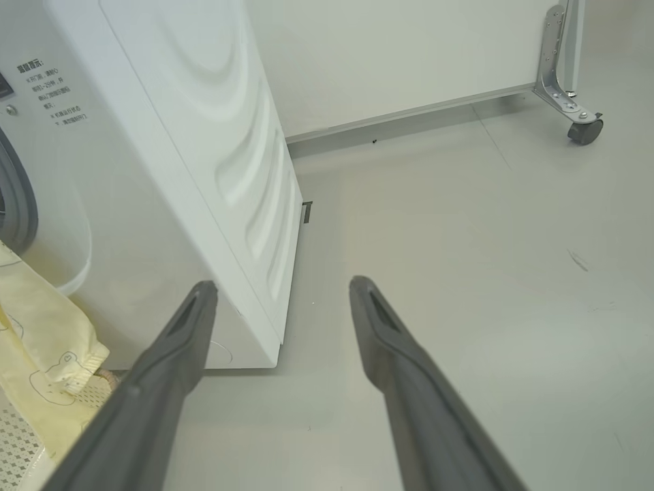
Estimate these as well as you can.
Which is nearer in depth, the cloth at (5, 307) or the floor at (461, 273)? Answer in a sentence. It's the cloth.
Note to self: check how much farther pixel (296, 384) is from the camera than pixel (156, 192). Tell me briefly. 231 mm farther.
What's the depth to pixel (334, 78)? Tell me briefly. Looks like 904 mm.
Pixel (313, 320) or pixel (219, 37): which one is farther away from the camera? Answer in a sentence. Pixel (313, 320) sits farther back.
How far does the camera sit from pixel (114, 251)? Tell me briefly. 344 mm from the camera.
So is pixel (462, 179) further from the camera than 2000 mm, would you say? No.
